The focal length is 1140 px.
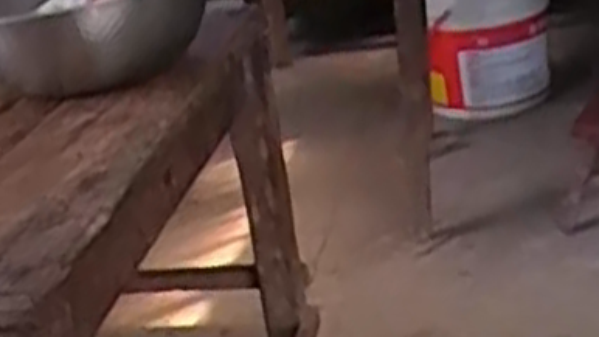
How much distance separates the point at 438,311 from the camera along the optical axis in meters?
1.61

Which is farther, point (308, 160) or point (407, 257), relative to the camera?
point (308, 160)

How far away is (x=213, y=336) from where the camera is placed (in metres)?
1.67

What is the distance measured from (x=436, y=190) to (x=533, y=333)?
403 millimetres

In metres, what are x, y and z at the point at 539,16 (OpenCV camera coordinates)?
(0.443, -0.281, 2.167)

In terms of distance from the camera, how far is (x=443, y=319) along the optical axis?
159.8 cm

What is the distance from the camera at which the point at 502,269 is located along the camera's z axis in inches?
68.25

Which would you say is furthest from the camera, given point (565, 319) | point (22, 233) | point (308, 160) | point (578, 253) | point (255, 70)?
point (308, 160)

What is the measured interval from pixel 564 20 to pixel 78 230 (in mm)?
1916

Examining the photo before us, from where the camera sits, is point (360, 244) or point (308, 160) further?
point (308, 160)

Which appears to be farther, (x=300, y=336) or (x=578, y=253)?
(x=578, y=253)

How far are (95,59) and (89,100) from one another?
2.25 inches

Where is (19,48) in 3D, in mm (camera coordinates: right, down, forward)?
(-211, -90, 853)

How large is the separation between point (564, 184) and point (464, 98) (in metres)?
0.52

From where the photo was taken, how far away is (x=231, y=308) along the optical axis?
5.822ft

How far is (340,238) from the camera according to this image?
1.85 meters

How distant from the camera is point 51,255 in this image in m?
0.61

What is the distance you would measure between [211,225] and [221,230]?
25 mm

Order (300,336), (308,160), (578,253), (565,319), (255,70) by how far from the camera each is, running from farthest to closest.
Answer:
(308,160)
(578,253)
(565,319)
(300,336)
(255,70)

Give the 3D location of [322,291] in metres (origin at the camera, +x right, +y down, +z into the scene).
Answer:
(0.033, 0.180, 1.676)

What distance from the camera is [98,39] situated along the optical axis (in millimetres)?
857

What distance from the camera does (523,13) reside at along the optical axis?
7.221ft

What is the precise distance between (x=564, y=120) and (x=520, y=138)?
0.07 meters
